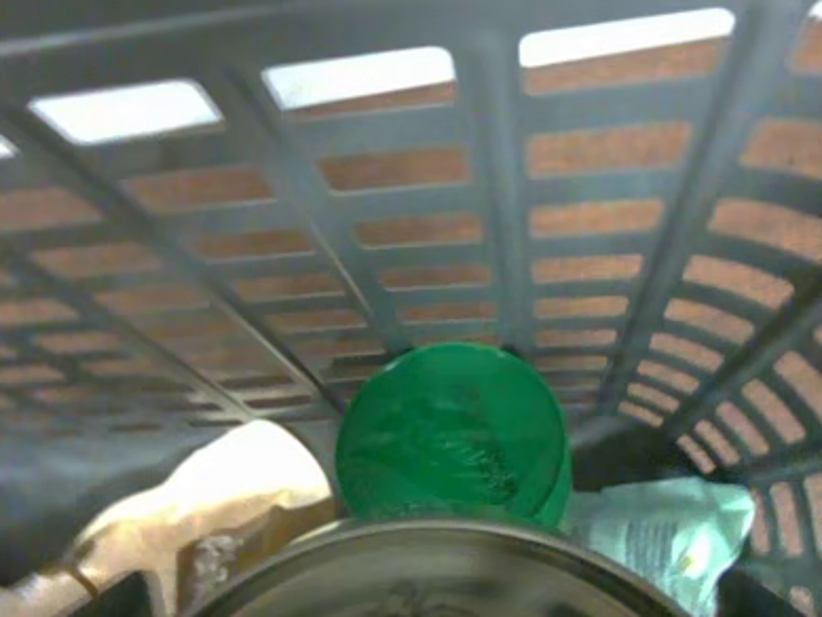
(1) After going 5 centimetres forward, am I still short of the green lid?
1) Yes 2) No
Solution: 1
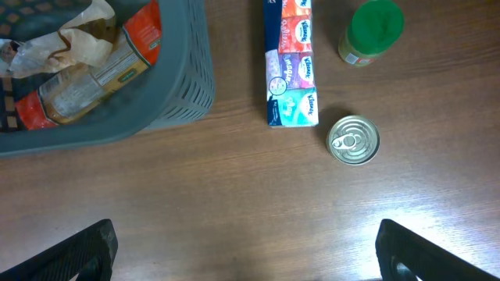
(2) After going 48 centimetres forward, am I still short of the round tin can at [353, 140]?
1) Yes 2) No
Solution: 2
